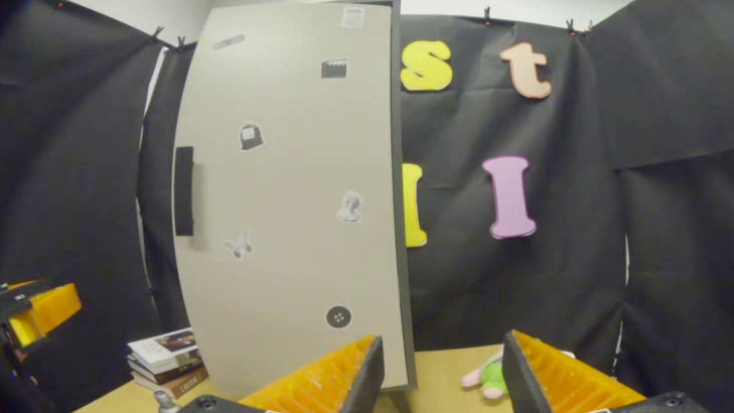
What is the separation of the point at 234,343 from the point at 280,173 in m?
0.301

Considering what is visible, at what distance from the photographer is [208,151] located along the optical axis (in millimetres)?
441

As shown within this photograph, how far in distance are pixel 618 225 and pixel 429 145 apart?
70.3cm

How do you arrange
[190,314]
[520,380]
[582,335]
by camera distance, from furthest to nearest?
[582,335] → [190,314] → [520,380]

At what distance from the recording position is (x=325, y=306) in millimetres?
454

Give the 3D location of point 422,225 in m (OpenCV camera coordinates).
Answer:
(0.169, 0.065, 0.982)

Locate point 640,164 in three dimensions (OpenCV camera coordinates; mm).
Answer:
(821, -156, 720)

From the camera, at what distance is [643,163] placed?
2.319ft

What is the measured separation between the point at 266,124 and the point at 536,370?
1.529 ft

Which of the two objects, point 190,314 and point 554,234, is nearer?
point 190,314

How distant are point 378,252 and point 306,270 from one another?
0.358 ft

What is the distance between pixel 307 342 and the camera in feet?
1.464

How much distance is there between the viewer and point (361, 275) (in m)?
0.465

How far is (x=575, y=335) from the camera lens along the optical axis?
33.55 inches

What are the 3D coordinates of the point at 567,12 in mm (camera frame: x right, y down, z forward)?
(783, -961, 943)

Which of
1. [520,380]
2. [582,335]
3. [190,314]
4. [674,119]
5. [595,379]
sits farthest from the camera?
[582,335]

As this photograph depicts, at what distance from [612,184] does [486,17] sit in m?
0.843

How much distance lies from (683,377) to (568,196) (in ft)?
2.713

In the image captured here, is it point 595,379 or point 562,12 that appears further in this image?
point 562,12

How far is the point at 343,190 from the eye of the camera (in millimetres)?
468

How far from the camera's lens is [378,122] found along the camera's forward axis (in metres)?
0.481

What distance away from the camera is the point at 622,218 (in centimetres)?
82.1
